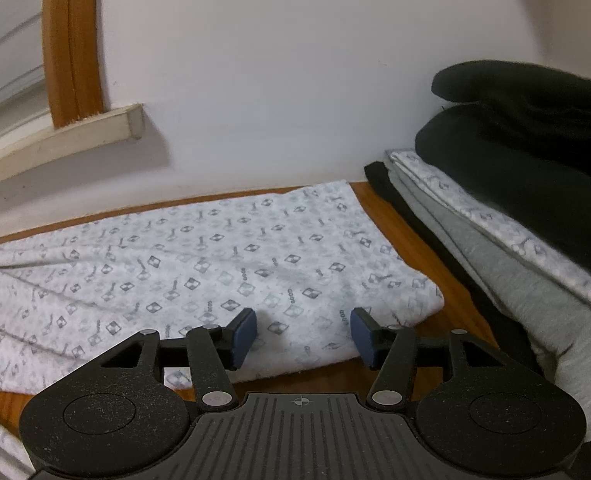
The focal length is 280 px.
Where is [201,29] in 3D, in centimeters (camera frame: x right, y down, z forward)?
(-8.8, -19.6, 20.8)

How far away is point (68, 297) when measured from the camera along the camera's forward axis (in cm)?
14.4

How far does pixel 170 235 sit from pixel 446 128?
25.8 centimetres

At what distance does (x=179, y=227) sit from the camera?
0.212 meters

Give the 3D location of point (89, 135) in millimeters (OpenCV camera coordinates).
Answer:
(-192, -98, 207)

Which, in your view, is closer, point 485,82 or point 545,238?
point 545,238

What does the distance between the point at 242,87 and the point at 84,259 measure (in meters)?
0.209

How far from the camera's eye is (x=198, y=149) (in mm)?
277

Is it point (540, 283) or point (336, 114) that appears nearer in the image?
point (540, 283)

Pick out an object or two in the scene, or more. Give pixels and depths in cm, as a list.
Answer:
- wooden tabletop (462, 301): 17.6 cm
- white garment (204, 266): 17.3 cm

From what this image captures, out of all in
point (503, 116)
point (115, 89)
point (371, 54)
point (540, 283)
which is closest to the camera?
point (540, 283)

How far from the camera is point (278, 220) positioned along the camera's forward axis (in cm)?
22.1

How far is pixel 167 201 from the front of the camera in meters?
0.294

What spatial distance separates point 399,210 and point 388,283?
12.9 centimetres

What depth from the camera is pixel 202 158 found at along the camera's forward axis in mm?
283

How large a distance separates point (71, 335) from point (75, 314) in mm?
15

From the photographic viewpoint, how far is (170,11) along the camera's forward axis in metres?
0.189

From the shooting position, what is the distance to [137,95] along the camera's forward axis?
0.227 metres
